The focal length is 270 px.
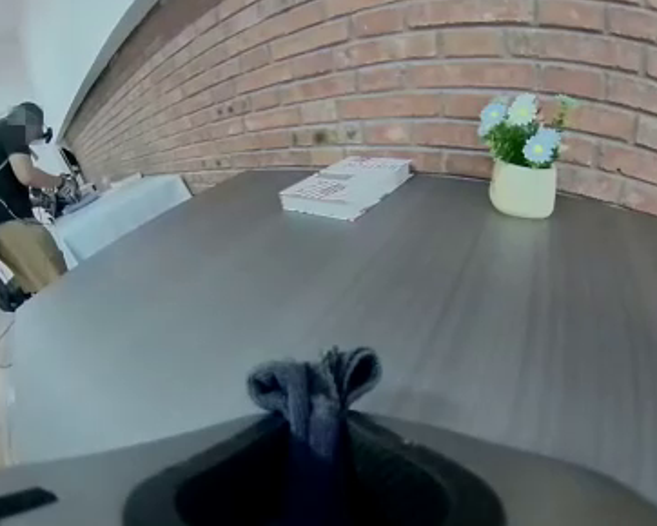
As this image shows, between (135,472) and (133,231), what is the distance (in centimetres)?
65.0

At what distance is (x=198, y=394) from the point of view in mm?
217

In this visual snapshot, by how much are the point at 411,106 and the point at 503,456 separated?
1.957ft

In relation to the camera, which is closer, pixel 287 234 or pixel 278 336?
pixel 278 336

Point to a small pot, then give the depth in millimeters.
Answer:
(521, 191), 364 millimeters

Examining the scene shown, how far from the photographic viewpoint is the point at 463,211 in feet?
1.388

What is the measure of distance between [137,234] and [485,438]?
761 mm

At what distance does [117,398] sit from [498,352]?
0.371 m

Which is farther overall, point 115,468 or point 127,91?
point 127,91

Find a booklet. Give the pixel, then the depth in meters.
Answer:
(345, 187), 0.485 meters

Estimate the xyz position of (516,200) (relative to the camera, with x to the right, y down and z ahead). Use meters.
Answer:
(0.289, -0.099, 0.375)

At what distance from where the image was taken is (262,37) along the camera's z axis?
23.61 inches

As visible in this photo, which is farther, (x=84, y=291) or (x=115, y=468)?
(x=84, y=291)

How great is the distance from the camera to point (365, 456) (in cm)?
7.7

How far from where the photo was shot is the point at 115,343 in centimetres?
28.5

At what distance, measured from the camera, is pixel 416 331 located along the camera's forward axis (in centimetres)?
24.4

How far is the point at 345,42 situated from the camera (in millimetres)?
513

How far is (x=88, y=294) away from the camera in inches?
15.77

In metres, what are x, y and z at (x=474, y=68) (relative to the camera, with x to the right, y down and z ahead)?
(0.268, -0.359, 0.415)
